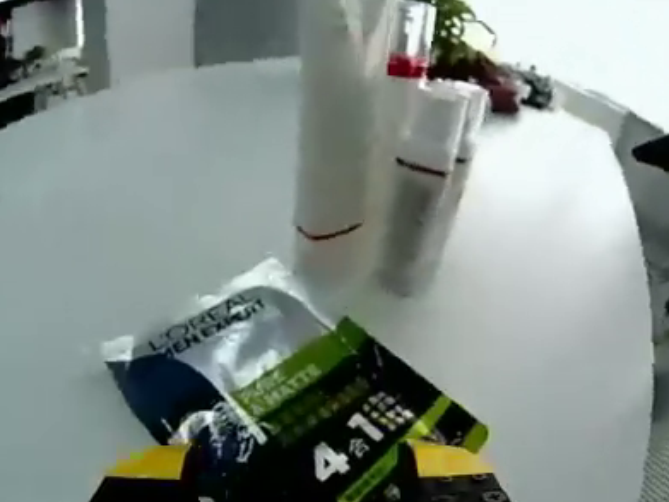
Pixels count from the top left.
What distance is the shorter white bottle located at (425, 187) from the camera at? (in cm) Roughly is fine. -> 17 centimetres
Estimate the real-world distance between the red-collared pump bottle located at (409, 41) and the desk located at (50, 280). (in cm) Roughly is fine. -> 28 centimetres
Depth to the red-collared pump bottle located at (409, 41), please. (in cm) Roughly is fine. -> 18 centimetres
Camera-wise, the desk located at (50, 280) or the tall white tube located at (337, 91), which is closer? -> The tall white tube
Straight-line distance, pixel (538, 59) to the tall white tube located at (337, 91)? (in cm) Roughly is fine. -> 219 centimetres
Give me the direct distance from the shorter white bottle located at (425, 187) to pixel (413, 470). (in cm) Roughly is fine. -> 13 centimetres
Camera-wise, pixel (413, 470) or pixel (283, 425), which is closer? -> Pixel (413, 470)
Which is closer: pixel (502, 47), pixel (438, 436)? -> Pixel (438, 436)
